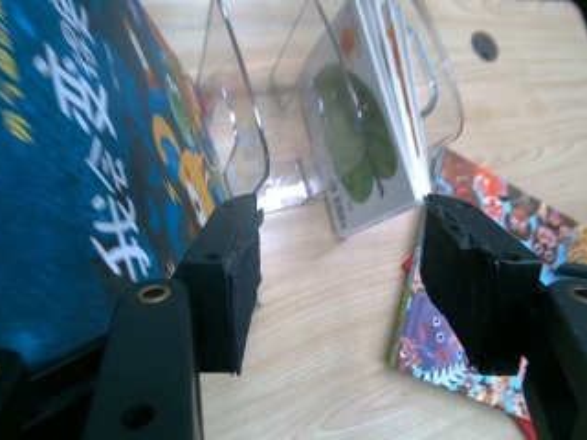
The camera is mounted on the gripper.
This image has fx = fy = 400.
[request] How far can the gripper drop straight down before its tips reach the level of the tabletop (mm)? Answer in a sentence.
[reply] The drop is 266 millimeters.
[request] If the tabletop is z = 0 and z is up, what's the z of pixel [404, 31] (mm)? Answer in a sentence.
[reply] Its height is 132 millimeters.
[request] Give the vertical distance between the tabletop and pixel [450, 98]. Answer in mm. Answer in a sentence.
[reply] Its height is 142 millimeters.
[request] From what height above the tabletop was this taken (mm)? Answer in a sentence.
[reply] It's 364 millimeters up.
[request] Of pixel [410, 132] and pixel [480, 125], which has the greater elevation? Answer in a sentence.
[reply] Pixel [410, 132] is higher.
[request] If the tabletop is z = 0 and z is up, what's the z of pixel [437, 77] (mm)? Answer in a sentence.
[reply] It's 141 millimeters up.
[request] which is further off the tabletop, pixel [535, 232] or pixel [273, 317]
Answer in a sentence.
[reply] It's pixel [535, 232].
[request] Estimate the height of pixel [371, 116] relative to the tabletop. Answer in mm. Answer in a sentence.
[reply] Its height is 120 millimeters.
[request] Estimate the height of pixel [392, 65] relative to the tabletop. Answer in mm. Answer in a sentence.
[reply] Its height is 135 millimeters.
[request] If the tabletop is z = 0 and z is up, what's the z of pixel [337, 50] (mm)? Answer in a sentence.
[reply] It's 121 millimeters up.
